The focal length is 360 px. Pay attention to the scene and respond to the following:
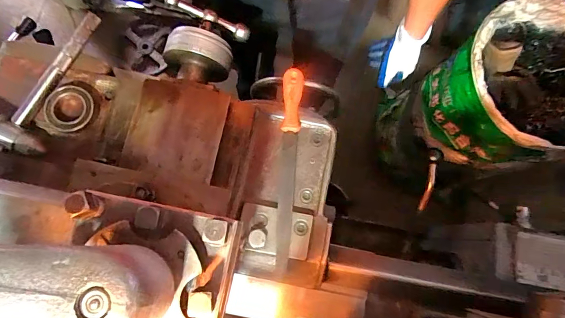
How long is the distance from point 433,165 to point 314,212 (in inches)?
13.01

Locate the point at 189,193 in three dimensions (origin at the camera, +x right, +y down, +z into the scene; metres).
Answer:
(-0.114, 0.043, 0.441)

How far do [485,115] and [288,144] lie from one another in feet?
2.012

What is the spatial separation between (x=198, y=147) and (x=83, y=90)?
187mm

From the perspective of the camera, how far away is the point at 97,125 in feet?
1.669

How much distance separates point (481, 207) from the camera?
124.3 centimetres

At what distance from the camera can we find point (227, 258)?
11.64 inches

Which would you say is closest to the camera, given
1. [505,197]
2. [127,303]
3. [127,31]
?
[127,303]

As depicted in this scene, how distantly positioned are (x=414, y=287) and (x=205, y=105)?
403 mm

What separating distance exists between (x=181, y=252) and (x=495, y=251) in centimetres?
52.0

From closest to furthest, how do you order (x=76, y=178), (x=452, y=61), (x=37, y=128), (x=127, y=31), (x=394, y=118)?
(x=76, y=178), (x=37, y=128), (x=452, y=61), (x=394, y=118), (x=127, y=31)

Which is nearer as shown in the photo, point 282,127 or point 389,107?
point 282,127

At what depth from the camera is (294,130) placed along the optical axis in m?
0.514

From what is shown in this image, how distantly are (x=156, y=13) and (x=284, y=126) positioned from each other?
1.309 metres

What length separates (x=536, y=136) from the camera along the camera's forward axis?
829 mm

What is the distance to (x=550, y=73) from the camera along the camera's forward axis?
2.898 ft

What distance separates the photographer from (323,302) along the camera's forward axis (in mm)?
524

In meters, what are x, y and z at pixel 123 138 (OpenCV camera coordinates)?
(-0.219, -0.028, 0.492)

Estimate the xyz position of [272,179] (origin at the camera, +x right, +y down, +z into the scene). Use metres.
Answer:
(-0.014, 0.029, 0.511)

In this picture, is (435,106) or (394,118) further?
(394,118)

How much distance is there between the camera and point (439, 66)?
1.094 meters

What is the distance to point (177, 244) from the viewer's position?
0.281 m

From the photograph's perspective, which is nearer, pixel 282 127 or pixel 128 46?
pixel 282 127
